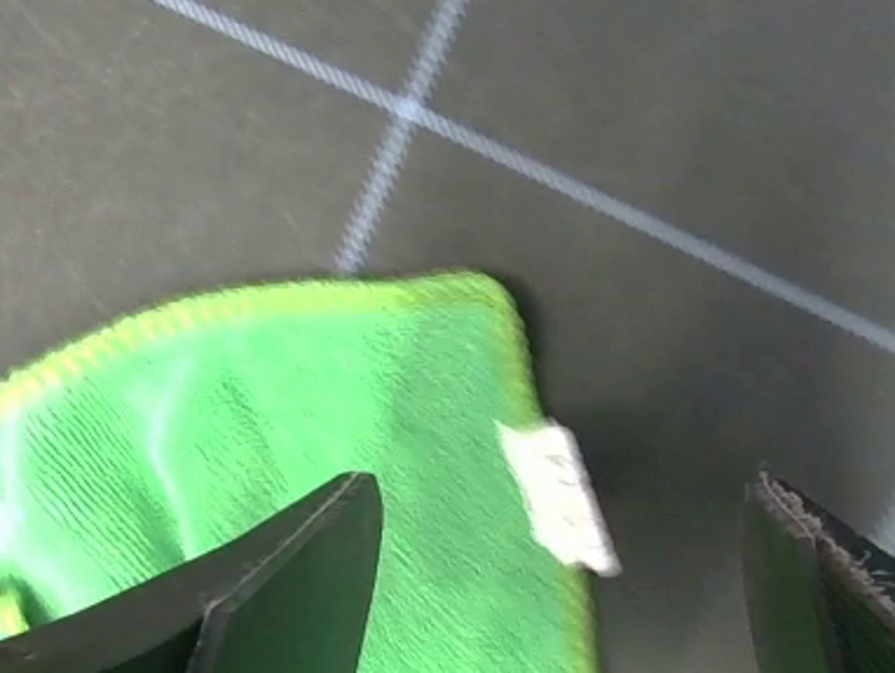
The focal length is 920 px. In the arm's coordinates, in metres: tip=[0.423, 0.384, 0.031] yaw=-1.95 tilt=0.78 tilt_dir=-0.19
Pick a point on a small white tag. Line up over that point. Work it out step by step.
Small white tag: pixel (547, 460)
Spot straight below the gripper: (562, 491)
Offset right in the image: about -0.002 m
Offset up in the image: about 0.006 m
Image right, in the arm's axes = (cos(yaw), sin(yaw)) = (cos(-1.95), sin(-1.95)) = (-0.370, -0.929)
Image up, in the arm's axes = (-sin(yaw), cos(yaw)) = (0.929, -0.370)
Move = offset right * image right + offset up * image up = -0.002 * (-0.370, -0.929) + 0.006 * (0.929, -0.370) = (0.006, 0.000) m
Goal = tip + move = (0.423, 0.384) + (0.006, 0.000) = (0.429, 0.384) m
Distance to move = sqrt(0.006^2 + 0.000^2) = 0.006 m
Lined up before the move (within 0.02 m)? 0.006 < 0.02, so yes
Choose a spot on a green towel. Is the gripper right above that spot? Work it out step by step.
Green towel: pixel (155, 437)
Spot straight below the gripper: (562, 491)
Offset right in the image: about -0.078 m
Offset up in the image: about 0.006 m
Image right, in the arm's axes = (cos(yaw), sin(yaw)) = (cos(-1.95), sin(-1.95)) = (-0.370, -0.929)
Image up, in the arm's axes = (-sin(yaw), cos(yaw)) = (0.929, -0.370)
Move = offset right * image right + offset up * image up = -0.078 * (-0.370, -0.929) + 0.006 * (0.929, -0.370) = (0.034, 0.070) m
Goal = tip + move = (0.423, 0.384) + (0.034, 0.070) = (0.457, 0.454) m
Distance to move = sqrt(0.034^2 + 0.070^2) = 0.078 m
Lined up (within 0.02 m)? 0.078 >= 0.02, so no
